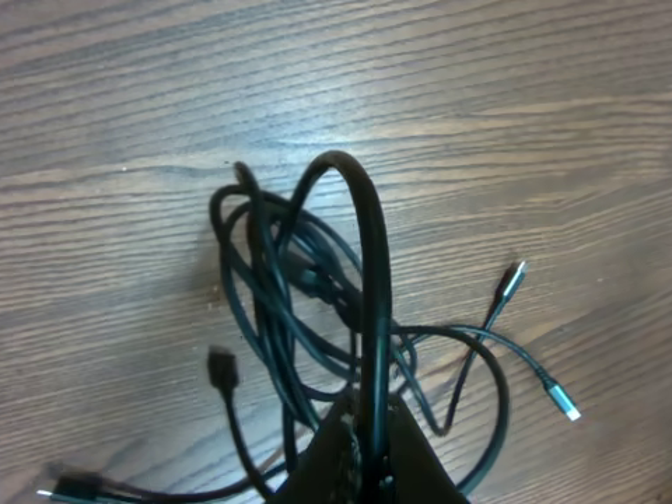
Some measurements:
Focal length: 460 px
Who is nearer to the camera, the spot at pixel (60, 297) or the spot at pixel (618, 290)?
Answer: I'd say the spot at pixel (60, 297).
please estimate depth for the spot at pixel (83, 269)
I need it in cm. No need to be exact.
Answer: The depth is 28 cm.
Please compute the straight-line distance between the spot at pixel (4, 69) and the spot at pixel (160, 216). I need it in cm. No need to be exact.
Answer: Straight line: 11 cm.
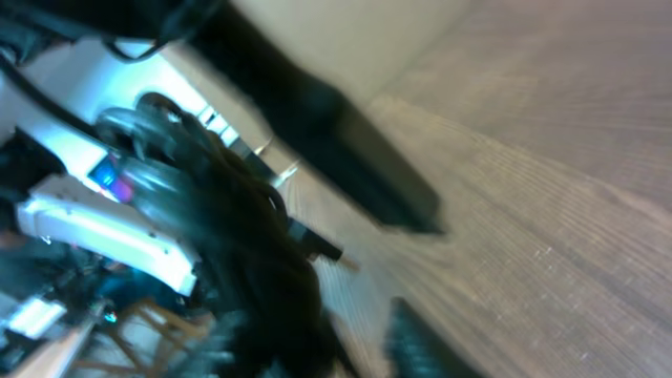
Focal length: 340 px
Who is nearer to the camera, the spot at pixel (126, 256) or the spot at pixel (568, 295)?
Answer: I'd say the spot at pixel (568, 295).
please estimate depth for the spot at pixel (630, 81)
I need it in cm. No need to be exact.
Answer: The depth is 39 cm.
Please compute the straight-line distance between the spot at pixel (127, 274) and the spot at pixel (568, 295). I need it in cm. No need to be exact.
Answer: Straight line: 175 cm.
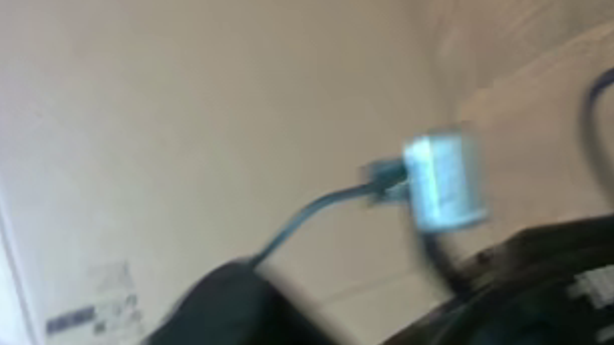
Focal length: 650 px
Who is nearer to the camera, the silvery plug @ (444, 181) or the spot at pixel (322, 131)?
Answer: I'd say the silvery plug @ (444, 181).
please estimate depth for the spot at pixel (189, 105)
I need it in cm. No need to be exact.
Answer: The depth is 102 cm.
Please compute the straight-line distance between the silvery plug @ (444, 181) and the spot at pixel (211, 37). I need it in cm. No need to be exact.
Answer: Straight line: 81 cm.
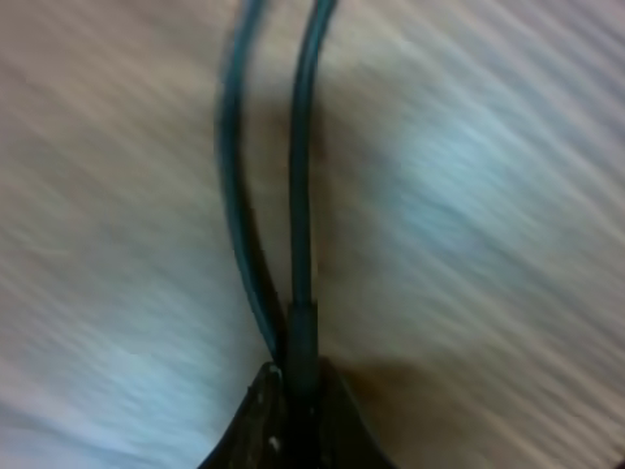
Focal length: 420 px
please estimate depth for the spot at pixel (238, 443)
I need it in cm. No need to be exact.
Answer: The depth is 6 cm.
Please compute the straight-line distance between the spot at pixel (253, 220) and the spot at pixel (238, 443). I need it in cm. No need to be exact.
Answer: Straight line: 5 cm.
